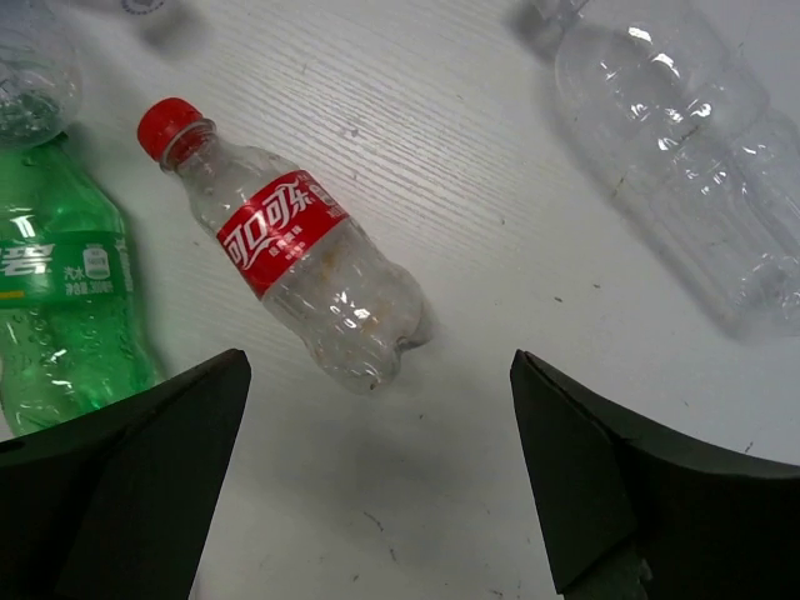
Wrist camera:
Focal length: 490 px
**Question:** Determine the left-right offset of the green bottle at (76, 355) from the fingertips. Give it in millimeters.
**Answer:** 137mm left.

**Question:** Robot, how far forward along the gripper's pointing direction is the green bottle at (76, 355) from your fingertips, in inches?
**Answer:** 1.4in.

